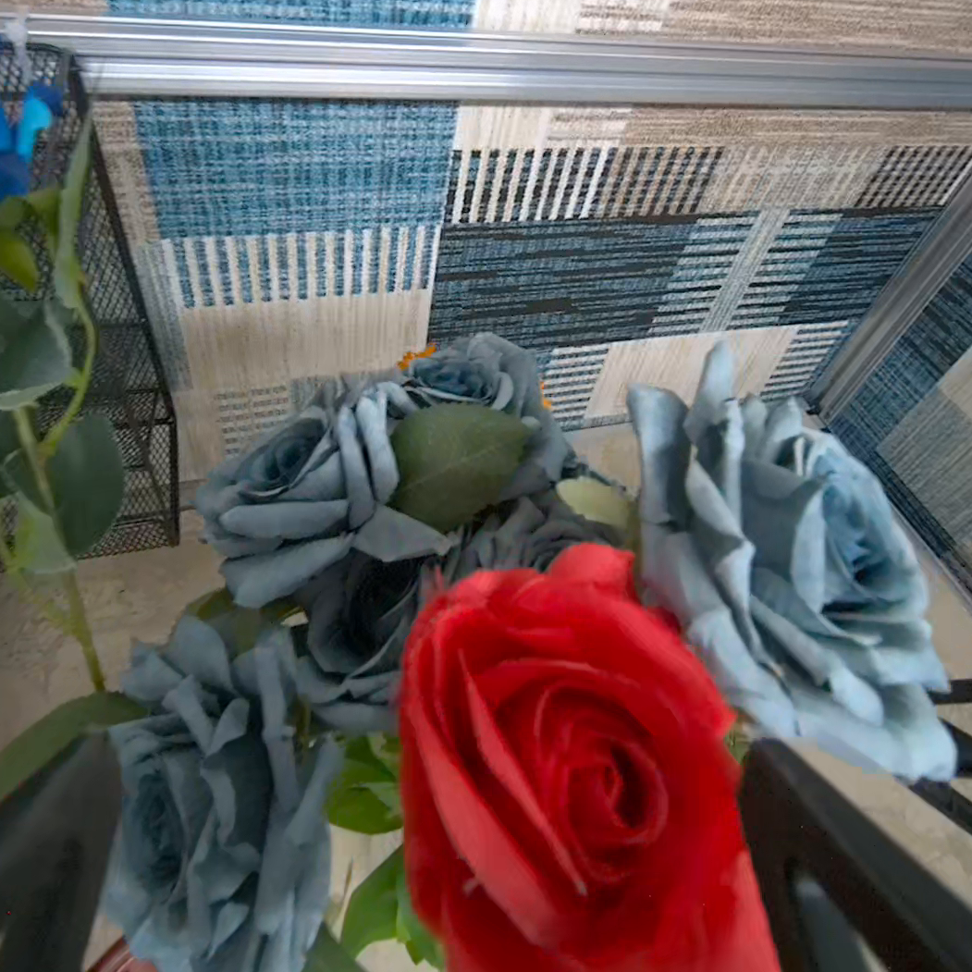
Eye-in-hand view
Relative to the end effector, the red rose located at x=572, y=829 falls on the right.
